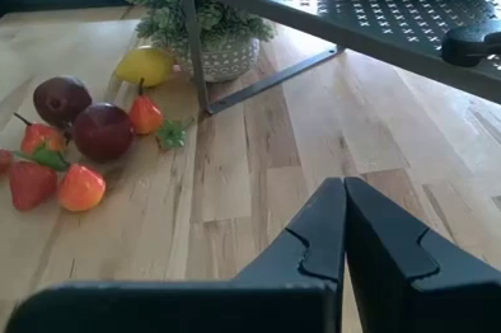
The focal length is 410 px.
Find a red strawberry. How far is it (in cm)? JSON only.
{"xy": [34, 178], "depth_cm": 29.5}
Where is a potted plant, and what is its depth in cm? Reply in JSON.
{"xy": [234, 29], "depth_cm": 39.5}
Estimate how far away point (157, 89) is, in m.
0.445
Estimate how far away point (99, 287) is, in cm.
3.4
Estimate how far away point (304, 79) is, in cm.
46.4
